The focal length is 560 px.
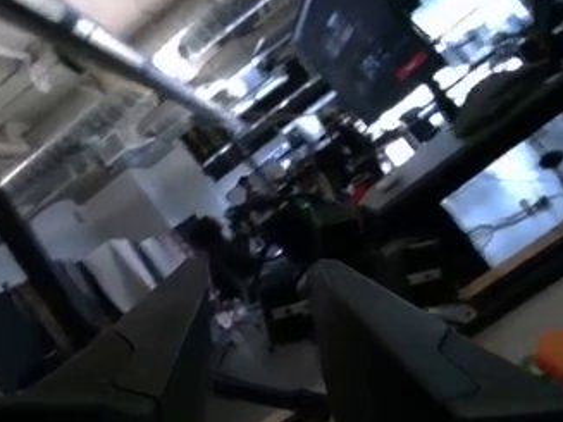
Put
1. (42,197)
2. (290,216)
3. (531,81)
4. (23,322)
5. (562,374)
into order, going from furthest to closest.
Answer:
(42,197) → (23,322) → (531,81) → (290,216) → (562,374)

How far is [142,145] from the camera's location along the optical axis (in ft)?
16.454

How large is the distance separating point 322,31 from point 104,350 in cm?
154.0

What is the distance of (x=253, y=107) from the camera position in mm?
5055

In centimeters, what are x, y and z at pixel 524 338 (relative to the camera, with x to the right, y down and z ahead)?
(25.9, 13.7, 64.5)

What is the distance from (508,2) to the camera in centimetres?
485.2

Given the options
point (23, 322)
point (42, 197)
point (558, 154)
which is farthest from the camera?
point (42, 197)

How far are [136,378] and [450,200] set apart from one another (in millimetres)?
1149

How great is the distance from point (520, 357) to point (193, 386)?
60.1 cm

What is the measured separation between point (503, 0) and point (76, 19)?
3.794 metres

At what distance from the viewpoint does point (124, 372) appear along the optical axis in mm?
62

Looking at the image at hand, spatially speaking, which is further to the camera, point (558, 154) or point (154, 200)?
point (154, 200)

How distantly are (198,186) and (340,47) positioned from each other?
143.89 inches

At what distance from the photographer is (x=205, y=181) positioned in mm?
5050

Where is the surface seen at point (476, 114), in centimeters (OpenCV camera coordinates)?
(40.4, -20.4, 122.5)

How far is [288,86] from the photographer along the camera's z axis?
16.603 feet

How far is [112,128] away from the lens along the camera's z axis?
4990 millimetres

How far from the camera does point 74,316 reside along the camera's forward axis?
0.757 metres

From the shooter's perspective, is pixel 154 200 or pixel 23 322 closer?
pixel 23 322

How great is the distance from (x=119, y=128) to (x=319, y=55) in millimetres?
3730

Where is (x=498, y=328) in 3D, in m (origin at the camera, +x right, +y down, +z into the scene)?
(0.254, 0.138, 0.705)

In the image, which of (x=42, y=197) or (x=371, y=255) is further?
(x=42, y=197)

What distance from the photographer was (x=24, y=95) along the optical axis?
4.184 m
